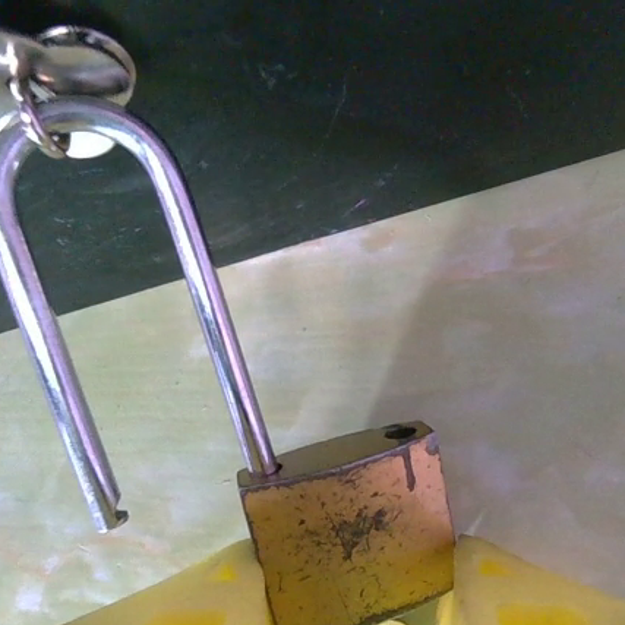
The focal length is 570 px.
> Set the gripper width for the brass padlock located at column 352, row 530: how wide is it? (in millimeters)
29 millimeters
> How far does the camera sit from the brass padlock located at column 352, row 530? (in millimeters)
80 millimeters
